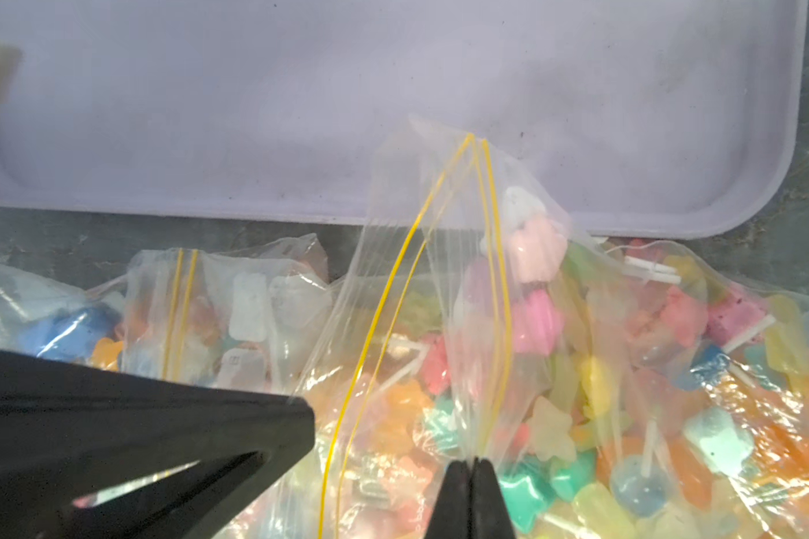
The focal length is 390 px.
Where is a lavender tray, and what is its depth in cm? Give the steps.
Location: (328, 48)
Opposite edges: (11, 83), (801, 83)
Apparent span = 801 - 11 = 790 px
Actual span ≈ 37.2 cm
Distance = focal length * actual span / apparent span = 390 * 37.2 / 790 = 18.4 cm
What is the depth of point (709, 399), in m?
0.143
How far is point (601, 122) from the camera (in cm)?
16.0
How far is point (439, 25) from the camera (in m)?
0.169
